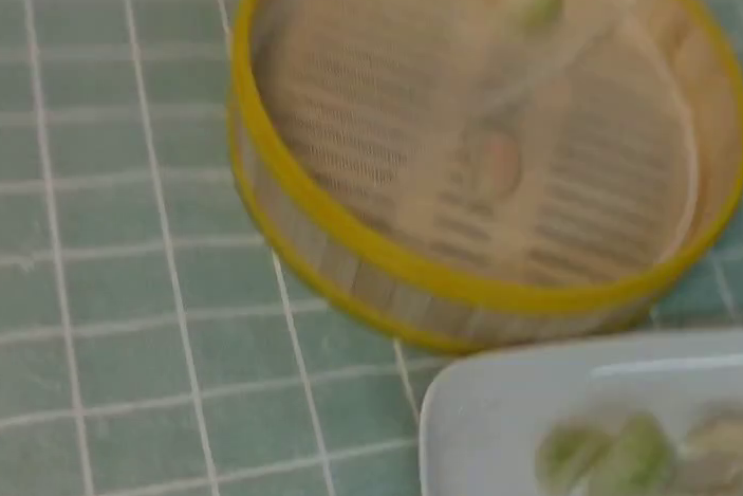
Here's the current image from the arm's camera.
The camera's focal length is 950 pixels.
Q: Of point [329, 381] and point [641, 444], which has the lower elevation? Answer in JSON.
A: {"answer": "point [329, 381]"}
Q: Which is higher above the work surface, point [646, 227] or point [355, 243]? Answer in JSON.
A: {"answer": "point [355, 243]"}
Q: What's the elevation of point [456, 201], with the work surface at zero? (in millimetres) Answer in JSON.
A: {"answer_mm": 29}
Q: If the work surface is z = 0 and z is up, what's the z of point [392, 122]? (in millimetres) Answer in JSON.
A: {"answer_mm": 28}
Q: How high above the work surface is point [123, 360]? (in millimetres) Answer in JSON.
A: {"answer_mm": 0}
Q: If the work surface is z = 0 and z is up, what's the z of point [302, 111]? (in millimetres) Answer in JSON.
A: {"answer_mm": 32}
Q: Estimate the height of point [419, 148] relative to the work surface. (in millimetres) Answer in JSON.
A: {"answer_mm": 29}
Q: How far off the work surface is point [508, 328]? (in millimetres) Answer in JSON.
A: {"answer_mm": 29}
